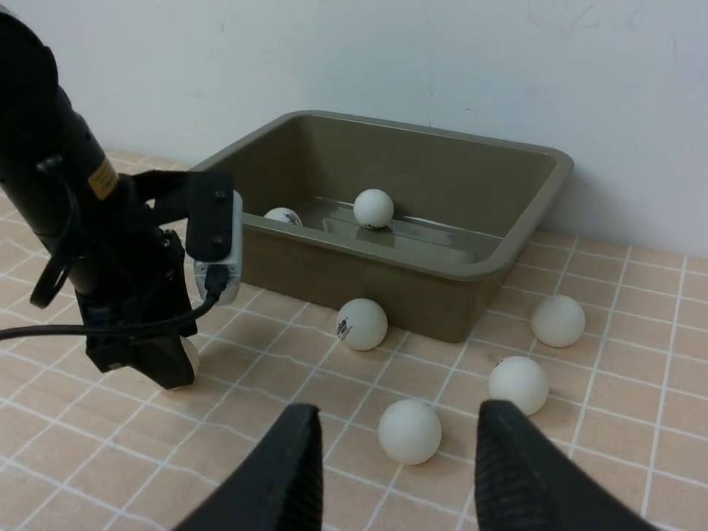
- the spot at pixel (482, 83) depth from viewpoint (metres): 0.620
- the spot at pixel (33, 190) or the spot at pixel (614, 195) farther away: spot at pixel (614, 195)
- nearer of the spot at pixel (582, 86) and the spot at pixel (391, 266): spot at pixel (391, 266)
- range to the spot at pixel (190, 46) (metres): 0.750
